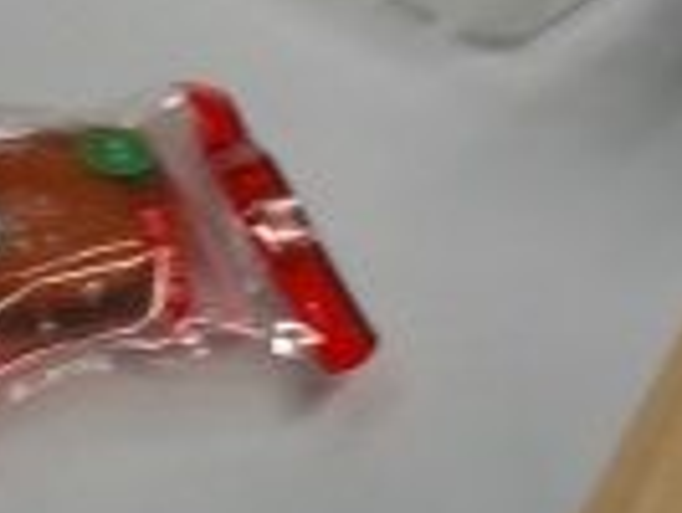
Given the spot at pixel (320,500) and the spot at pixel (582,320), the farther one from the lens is the spot at pixel (582,320).
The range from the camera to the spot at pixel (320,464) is 9.4 in.
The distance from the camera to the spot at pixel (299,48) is 14.3 in.
